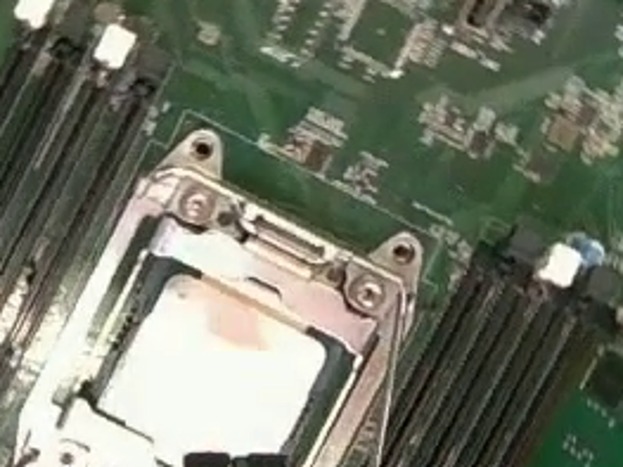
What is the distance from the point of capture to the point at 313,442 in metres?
0.238

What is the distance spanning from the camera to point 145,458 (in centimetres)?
23.1

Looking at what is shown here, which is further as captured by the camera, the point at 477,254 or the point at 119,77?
the point at 477,254

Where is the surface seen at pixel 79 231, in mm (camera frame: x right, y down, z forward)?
(-56, 0, 225)

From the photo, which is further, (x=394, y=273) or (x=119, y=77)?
(x=394, y=273)

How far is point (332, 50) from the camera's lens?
23.2 cm

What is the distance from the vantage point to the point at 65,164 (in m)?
0.223

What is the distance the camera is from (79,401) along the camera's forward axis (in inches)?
8.92

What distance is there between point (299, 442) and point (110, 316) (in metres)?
0.055

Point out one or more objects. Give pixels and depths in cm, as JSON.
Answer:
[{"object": "cpu cover", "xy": [207, 200], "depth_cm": 22.6}]

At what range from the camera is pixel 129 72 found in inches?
8.43

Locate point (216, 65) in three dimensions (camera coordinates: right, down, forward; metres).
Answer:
(-0.023, -0.041, 0.228)

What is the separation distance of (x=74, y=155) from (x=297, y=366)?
0.243 ft

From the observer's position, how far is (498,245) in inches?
9.22

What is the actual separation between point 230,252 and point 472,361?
0.216 feet

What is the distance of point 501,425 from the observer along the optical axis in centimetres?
24.6

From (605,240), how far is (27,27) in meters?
0.151
